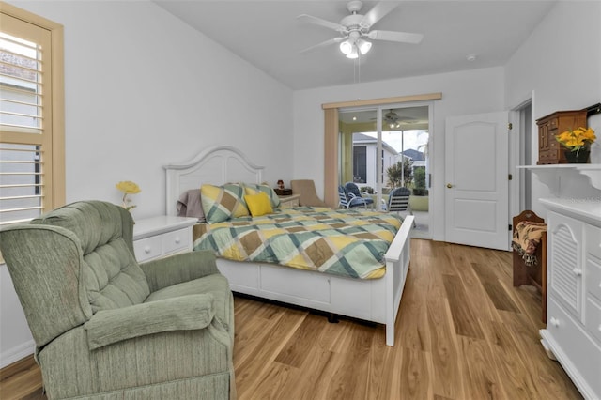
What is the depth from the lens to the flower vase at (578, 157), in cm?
215.0
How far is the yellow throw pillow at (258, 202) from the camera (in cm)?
328.7
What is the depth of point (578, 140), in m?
2.084
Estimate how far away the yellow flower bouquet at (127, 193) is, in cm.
233.8
